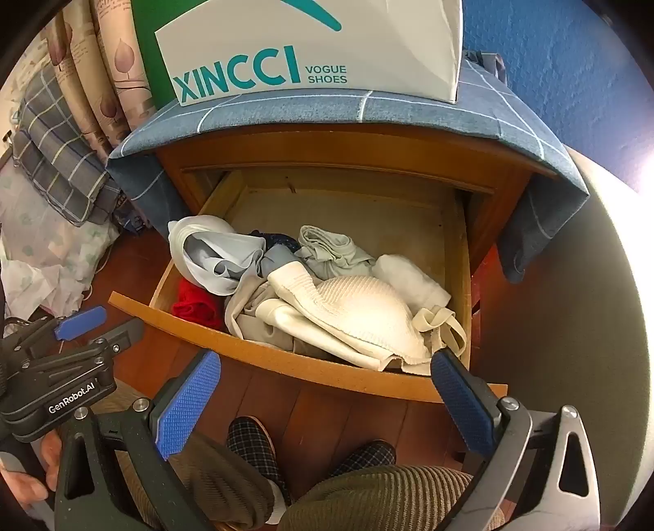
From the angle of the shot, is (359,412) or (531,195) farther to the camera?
(359,412)

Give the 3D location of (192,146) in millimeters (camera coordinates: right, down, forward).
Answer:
(-159, -156, 241)

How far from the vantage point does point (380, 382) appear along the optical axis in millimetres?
141

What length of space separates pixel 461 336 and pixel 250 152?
0.277m

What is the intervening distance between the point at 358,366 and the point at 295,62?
0.776 ft

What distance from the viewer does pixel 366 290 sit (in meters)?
0.203

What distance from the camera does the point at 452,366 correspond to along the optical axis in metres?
0.085

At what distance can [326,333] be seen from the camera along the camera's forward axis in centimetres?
17.4

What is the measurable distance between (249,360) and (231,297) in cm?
8.4

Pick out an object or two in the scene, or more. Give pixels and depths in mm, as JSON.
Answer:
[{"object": "ribbed cream garment", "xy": [360, 310], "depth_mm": 190}]

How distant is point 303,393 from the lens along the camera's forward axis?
491 mm

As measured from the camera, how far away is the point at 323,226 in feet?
1.227

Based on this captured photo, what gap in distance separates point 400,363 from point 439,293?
0.109 m

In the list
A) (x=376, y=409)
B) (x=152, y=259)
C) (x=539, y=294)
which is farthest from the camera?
(x=152, y=259)

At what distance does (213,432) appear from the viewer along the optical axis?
455mm

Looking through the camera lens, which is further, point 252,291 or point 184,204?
point 184,204

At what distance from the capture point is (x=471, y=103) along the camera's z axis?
0.132m

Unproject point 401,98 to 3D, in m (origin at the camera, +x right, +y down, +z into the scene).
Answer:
(0.052, -0.123, 0.135)
